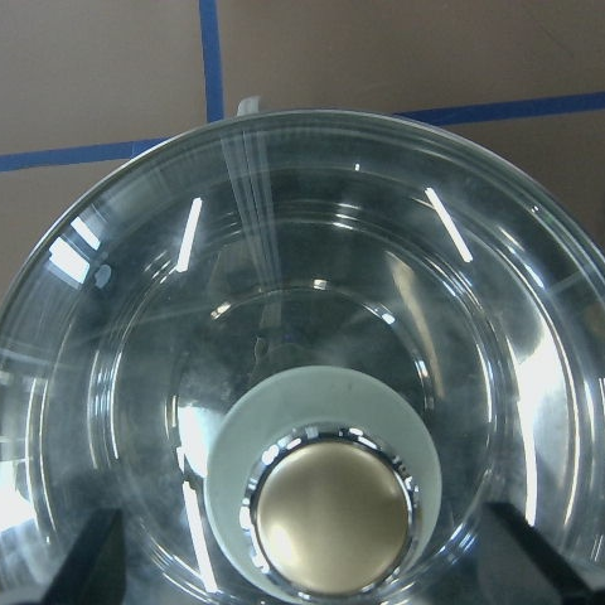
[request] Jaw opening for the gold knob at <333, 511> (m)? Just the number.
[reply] 0.037
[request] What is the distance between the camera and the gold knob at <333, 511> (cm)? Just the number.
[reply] 14.0
